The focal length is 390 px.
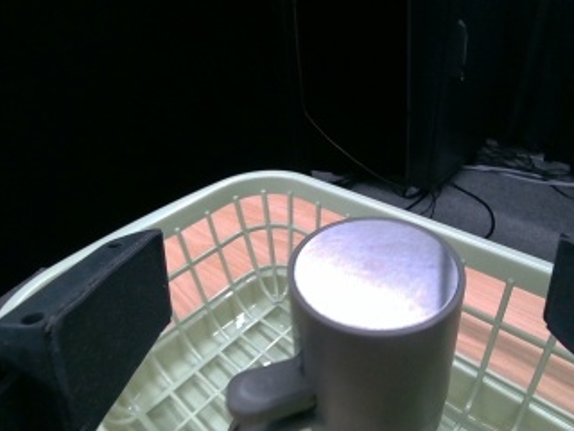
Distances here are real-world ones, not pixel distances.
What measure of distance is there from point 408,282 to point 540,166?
2021 mm

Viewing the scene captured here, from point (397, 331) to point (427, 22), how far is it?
1.332 meters

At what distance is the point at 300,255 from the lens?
13.2cm

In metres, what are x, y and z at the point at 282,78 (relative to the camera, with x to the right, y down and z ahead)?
(-0.012, -0.491, 1.398)

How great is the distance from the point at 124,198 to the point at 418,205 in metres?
1.118

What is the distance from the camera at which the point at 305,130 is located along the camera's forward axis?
1555mm

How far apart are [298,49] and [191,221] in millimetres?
1234

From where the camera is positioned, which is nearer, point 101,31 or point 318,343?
point 318,343

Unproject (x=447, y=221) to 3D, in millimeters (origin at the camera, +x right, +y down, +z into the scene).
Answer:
(652, 25, 1526)

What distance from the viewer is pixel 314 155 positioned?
1.755 metres

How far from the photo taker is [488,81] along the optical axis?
1589 millimetres

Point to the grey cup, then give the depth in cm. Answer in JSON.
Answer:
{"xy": [375, 297], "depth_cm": 11.2}

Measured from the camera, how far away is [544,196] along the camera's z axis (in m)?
1.595

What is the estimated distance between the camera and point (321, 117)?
5.298ft

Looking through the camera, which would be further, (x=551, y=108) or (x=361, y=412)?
(x=551, y=108)

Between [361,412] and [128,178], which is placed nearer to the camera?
[361,412]

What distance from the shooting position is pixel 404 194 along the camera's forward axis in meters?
1.599

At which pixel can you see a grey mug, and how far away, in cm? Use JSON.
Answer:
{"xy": [375, 324], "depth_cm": 10.4}

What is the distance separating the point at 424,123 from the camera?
1383mm
